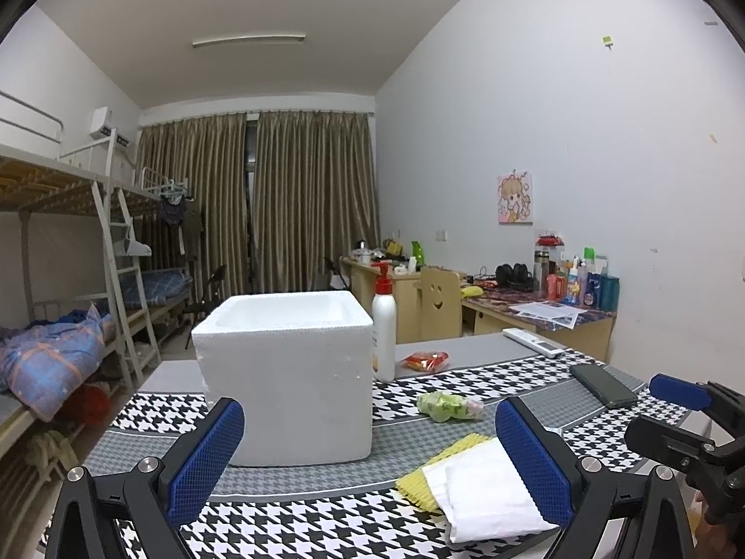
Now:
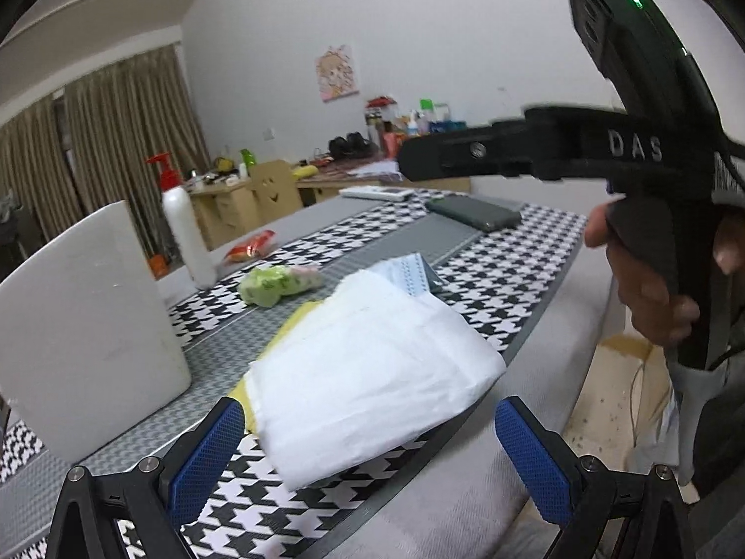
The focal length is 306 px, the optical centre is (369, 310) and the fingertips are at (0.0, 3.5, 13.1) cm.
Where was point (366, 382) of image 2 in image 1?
[512, 498]
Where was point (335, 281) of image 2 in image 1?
[490, 419]
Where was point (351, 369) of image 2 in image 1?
[506, 489]
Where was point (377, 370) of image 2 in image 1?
[520, 495]
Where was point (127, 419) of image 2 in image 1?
[308, 460]
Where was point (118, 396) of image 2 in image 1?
[313, 443]
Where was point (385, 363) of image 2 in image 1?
[525, 493]
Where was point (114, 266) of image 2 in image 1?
[360, 364]
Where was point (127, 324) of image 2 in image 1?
[352, 405]
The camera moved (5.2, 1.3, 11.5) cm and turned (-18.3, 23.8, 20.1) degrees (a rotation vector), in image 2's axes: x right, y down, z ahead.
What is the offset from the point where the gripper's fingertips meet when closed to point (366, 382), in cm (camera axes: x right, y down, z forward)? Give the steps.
Match in image 1: (512, 498)
Lens distortion: too large to triangulate
Depth by eye: about 12.4 cm
Right of the camera = (x - centre x) * depth / focal length = (366 - 369) * 12.4 / 306 = -0.1 cm
Down from the camera = (y - centre y) * depth / focal length = (382 - 310) * 12.4 / 306 = 2.9 cm
Offset = (right, down, depth) - fingertips = (-0.1, 2.9, 12.4) - (0.0, 3.5, 13.1) = (-0.1, -0.6, -0.7) cm
Between the fingers? yes
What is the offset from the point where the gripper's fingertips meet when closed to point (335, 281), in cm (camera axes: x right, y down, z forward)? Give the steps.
Match in image 1: (490, 419)
Lens distortion: too large to triangulate
Depth by eye: about 32.8 cm
Right of the camera = (x - centre x) * depth / focal length = (335 - 369) * 32.8 / 306 = -3.6 cm
Down from the camera = (y - centre y) * depth / focal length = (281 - 310) * 32.8 / 306 = -3.1 cm
Offset = (right, down, depth) - fingertips = (-3.6, -3.1, 32.8) - (0.0, 3.5, 13.1) = (-3.6, -6.6, 19.7) cm
Between the fingers? no
